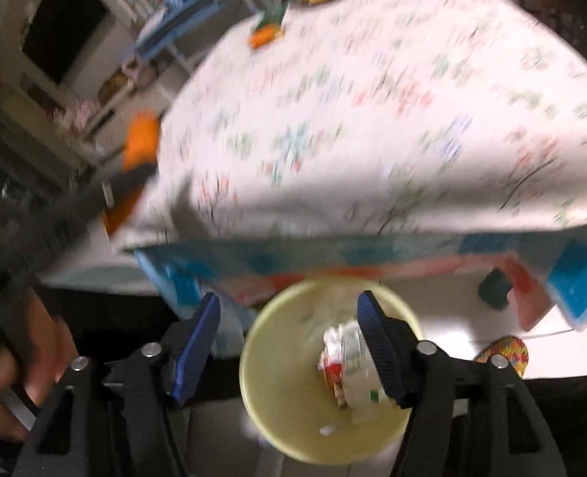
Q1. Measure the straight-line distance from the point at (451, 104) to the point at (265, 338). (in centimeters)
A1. Around 31.9 centimeters

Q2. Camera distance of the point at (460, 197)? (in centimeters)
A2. Around 11.9 centimeters

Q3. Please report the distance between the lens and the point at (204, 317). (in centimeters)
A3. Around 9.8 centimeters

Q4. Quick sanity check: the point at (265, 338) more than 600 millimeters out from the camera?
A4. No

